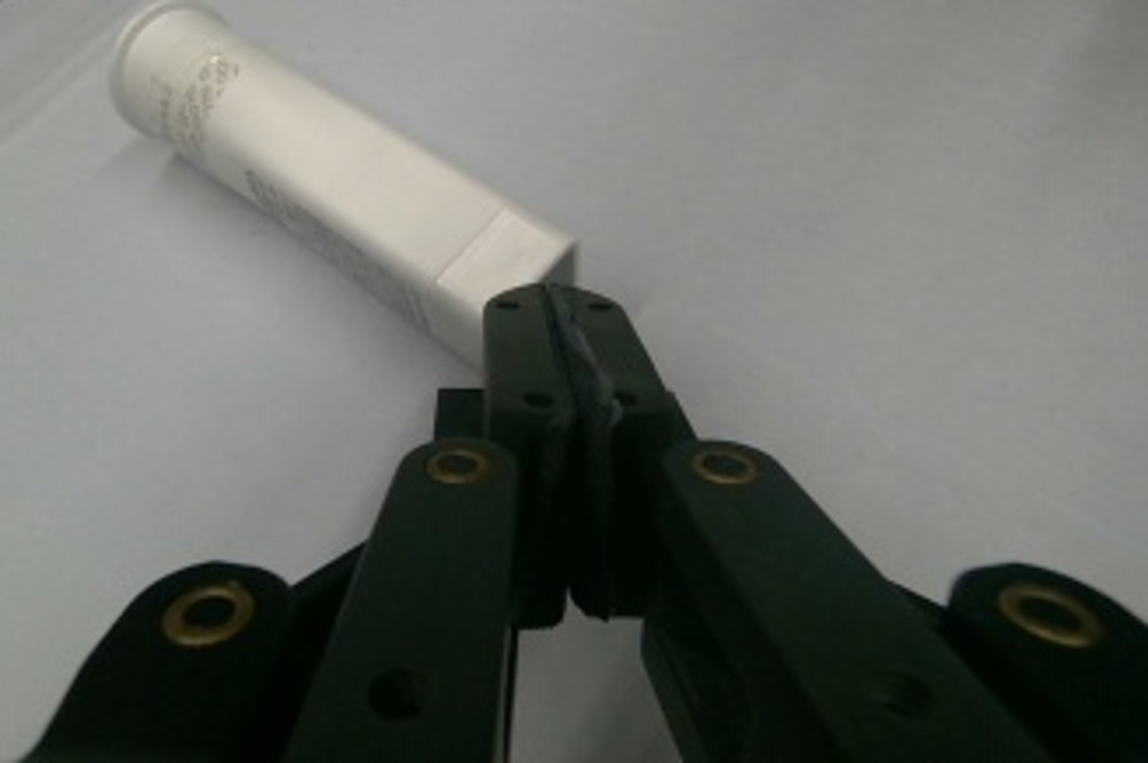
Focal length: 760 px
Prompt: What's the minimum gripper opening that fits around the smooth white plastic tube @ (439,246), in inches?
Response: 0.9 in

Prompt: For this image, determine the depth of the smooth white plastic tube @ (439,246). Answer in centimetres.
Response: 11.2 cm

